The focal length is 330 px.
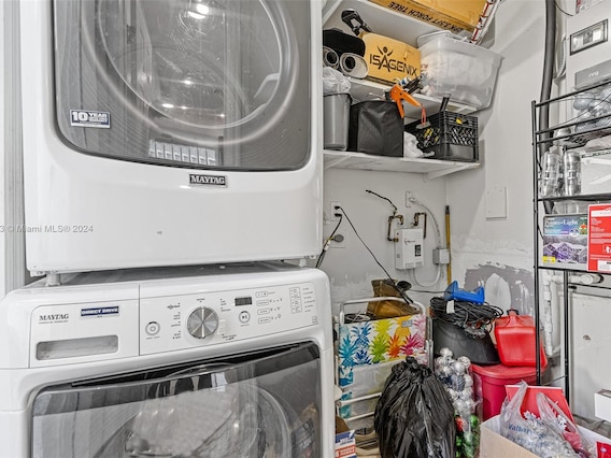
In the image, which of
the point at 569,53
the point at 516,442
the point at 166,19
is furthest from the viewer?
the point at 569,53

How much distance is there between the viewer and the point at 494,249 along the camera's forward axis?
6.94 feet

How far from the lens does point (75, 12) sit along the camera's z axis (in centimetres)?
72

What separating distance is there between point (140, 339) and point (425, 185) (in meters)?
2.10

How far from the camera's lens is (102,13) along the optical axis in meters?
0.76

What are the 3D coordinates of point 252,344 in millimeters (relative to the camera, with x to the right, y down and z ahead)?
(-124, 268, 772)

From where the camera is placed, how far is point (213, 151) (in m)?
0.85

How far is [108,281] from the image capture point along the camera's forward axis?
2.55ft

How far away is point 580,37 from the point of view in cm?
160

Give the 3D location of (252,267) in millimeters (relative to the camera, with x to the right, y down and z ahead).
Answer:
(-161, 115, 999)

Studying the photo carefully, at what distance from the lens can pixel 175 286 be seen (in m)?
0.72

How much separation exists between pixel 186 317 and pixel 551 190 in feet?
5.20

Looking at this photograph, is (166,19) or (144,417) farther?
(166,19)

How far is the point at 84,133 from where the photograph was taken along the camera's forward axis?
2.35ft

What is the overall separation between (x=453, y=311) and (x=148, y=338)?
63.6 inches

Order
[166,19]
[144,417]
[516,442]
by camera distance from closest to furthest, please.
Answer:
[144,417] → [166,19] → [516,442]

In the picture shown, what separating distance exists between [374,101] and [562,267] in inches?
43.2

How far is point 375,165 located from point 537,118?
82 centimetres

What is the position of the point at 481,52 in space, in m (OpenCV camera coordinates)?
(1.03, -1.04, 1.97)

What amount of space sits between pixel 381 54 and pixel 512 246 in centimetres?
136

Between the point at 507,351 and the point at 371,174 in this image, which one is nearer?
the point at 507,351

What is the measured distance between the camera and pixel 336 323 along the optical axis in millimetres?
1576
